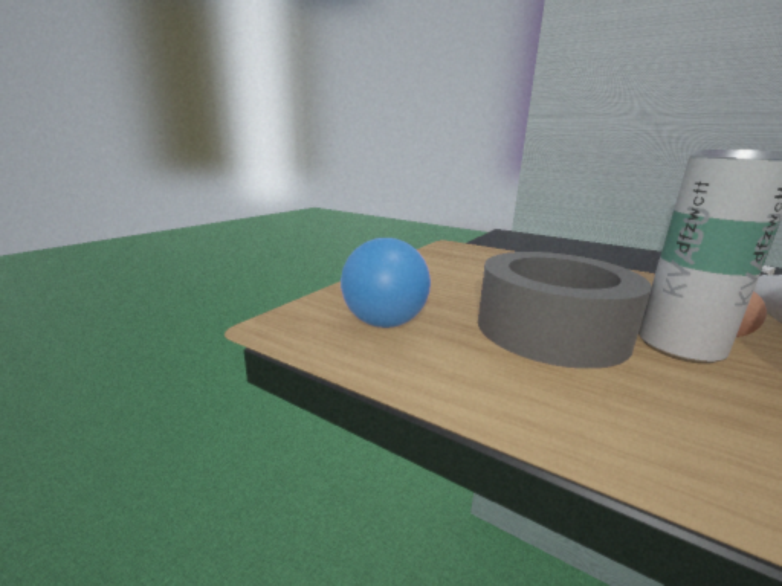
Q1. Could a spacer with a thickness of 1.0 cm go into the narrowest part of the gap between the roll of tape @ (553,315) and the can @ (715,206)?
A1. No.

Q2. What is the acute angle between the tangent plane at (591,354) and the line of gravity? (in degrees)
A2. About 0 degrees.

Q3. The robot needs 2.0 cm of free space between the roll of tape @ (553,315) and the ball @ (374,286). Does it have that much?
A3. Yes.

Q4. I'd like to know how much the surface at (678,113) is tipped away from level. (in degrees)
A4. About 90 degrees.

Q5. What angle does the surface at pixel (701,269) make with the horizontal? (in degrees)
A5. About 90 degrees.

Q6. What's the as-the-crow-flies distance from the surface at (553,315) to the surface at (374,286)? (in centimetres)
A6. About 11.5 cm.

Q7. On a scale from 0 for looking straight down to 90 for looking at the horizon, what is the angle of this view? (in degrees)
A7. About 69 degrees.

